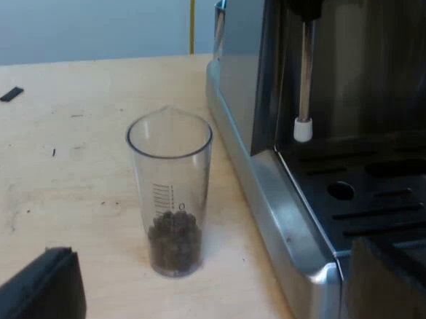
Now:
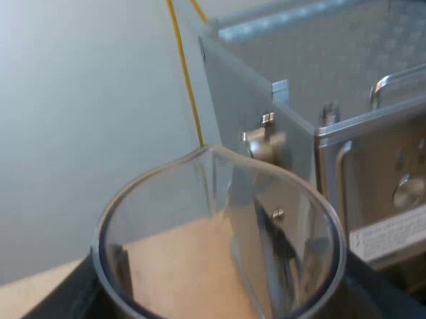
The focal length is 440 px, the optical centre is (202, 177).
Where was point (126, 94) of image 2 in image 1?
out of view
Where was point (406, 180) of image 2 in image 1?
out of view
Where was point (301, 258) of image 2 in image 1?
moved
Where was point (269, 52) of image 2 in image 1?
out of view
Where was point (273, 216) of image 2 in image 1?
moved
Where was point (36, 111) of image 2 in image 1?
out of view
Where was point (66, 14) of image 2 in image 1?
out of view
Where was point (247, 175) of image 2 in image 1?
moved
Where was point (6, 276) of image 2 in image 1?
out of view
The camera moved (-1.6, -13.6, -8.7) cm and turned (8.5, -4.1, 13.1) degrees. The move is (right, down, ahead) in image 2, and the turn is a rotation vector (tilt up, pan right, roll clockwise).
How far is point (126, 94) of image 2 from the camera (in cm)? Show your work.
Same point in image 1: out of view, so can't triangulate
Depth by eye ≈ 111.0 cm
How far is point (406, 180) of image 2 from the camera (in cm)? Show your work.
Same point in image 1: out of view, so can't triangulate
Depth by eye ≈ 23.2 cm
